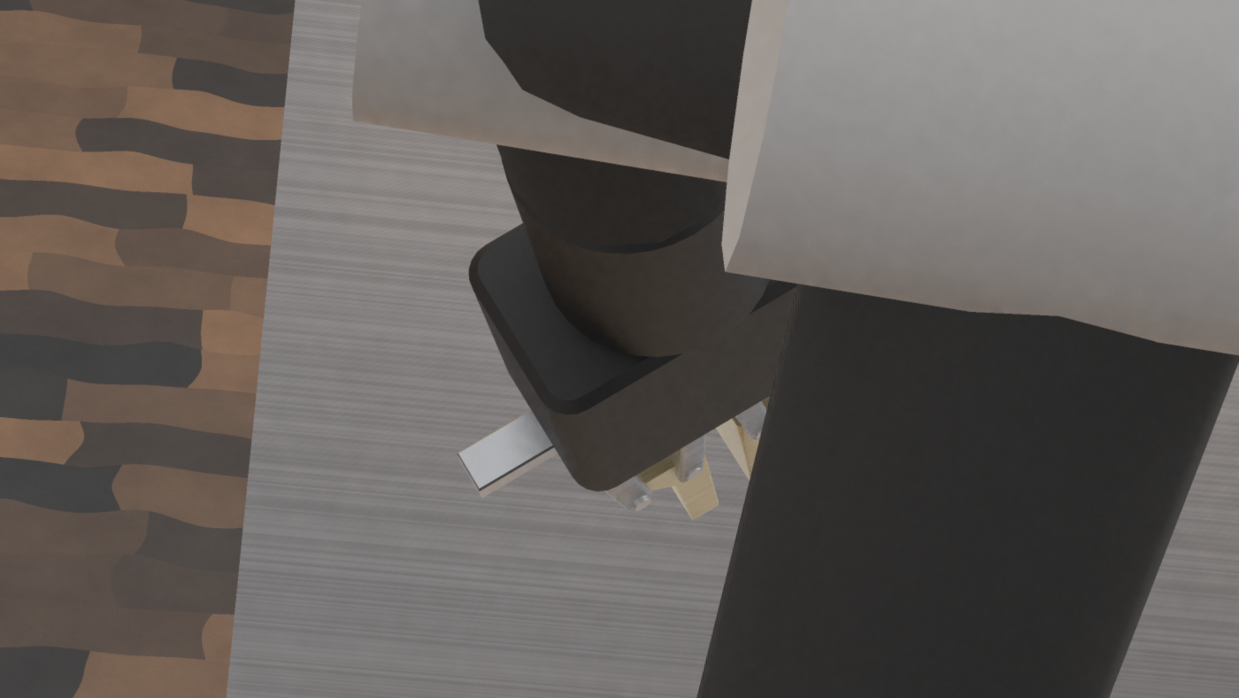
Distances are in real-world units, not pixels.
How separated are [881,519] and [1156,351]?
0.133 feet

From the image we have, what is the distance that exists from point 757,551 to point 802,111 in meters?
0.093

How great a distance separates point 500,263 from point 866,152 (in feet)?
1.282

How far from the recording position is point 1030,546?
36.6 cm

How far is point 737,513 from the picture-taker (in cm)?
111.7

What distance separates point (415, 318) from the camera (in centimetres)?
106.0

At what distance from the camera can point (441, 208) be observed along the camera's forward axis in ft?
3.387

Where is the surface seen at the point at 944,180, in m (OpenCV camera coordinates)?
(0.032, -0.017, 0.318)

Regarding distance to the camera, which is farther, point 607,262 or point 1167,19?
point 607,262

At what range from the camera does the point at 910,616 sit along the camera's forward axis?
0.377 meters

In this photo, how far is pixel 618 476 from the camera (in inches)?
29.11

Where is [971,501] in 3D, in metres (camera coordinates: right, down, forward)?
(0.039, 0.017, 0.362)

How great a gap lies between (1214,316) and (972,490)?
1.63 inches

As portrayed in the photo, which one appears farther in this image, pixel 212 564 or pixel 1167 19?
pixel 212 564

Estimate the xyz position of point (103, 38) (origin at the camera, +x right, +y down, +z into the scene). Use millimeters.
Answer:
(-408, -245, 2568)

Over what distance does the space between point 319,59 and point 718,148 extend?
1.833ft

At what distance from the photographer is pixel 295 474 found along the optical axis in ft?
3.611

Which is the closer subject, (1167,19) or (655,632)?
(1167,19)

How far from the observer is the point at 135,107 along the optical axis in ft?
8.208

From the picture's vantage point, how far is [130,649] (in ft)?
6.716

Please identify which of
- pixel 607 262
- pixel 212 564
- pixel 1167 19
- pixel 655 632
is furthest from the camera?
pixel 212 564

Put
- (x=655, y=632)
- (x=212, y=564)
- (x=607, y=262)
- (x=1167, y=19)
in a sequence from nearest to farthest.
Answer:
(x=1167, y=19) → (x=607, y=262) → (x=655, y=632) → (x=212, y=564)

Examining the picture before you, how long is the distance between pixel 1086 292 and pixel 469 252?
2.365ft
